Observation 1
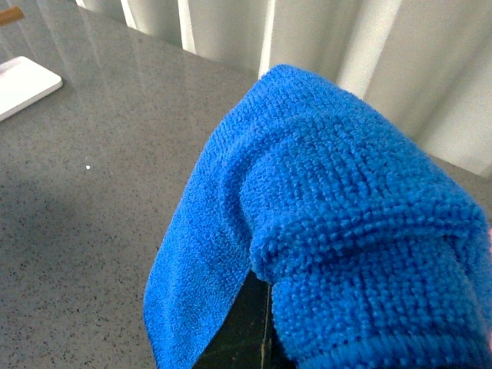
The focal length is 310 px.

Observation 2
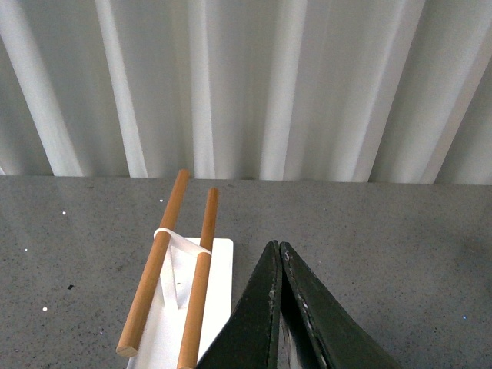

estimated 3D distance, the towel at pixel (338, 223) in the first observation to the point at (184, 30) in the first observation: 23.2 inches
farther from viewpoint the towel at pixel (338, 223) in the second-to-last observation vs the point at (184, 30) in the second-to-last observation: The point at (184, 30) in the second-to-last observation
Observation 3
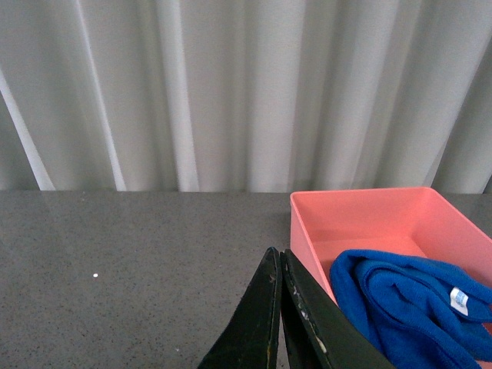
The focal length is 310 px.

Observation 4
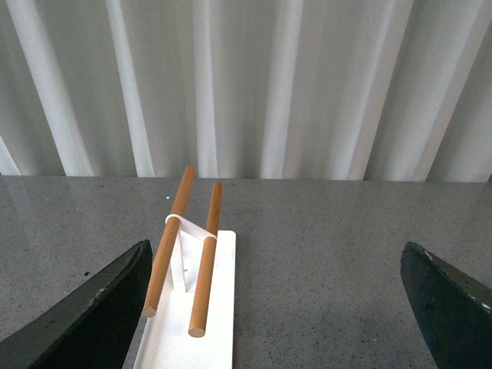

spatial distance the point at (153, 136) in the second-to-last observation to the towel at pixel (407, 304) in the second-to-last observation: 21.2 inches
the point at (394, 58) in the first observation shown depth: 15.5 inches
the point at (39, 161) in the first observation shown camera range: 15.9 inches
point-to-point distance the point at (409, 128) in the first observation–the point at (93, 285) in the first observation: 19.7 inches
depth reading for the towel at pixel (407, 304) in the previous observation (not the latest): 14.1 inches
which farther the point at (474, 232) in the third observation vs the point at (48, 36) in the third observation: The point at (48, 36) in the third observation
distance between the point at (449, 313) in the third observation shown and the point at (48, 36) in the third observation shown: 29.0 inches
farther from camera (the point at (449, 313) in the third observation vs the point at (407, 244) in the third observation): The point at (407, 244) in the third observation
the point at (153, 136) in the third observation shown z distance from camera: 25.4 inches
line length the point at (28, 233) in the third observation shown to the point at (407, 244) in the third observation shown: 26.8 inches
